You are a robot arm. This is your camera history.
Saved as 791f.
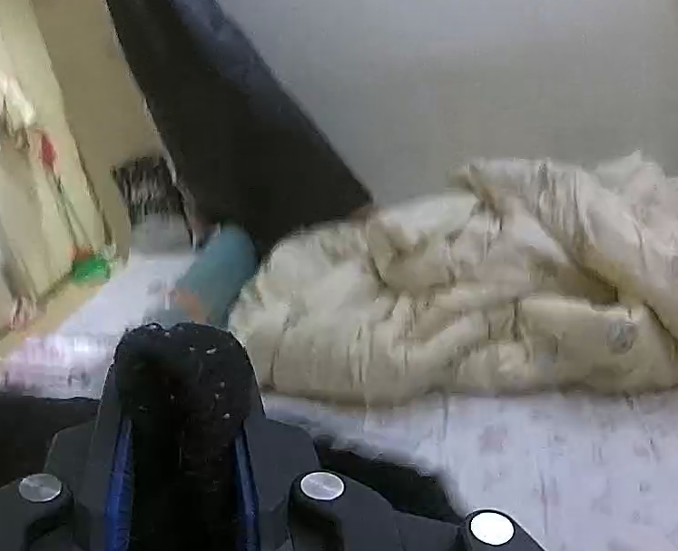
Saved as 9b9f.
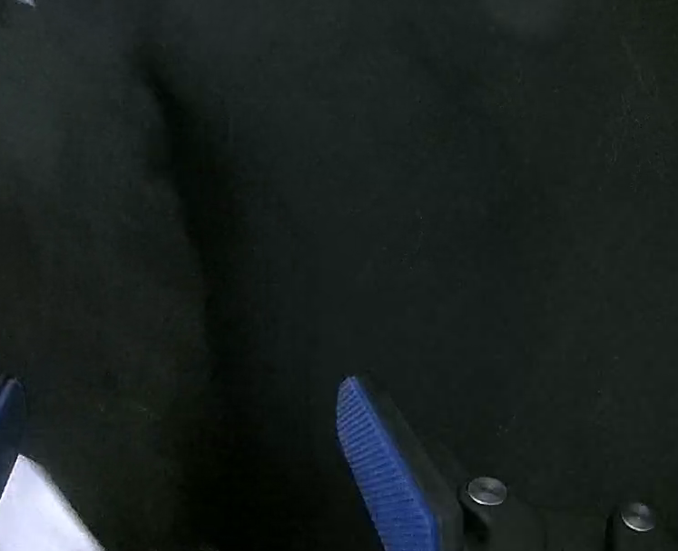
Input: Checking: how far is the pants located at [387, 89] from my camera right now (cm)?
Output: 16
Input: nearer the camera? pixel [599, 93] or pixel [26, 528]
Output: pixel [599, 93]
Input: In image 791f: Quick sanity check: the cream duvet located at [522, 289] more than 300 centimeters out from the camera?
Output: No
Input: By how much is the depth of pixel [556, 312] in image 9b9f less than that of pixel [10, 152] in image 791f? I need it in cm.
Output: 278
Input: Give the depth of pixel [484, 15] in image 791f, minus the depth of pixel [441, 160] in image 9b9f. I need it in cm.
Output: 141
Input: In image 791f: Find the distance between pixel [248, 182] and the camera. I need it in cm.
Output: 146
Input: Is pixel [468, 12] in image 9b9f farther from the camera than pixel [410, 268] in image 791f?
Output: No
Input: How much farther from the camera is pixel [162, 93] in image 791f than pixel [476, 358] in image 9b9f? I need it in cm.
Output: 119
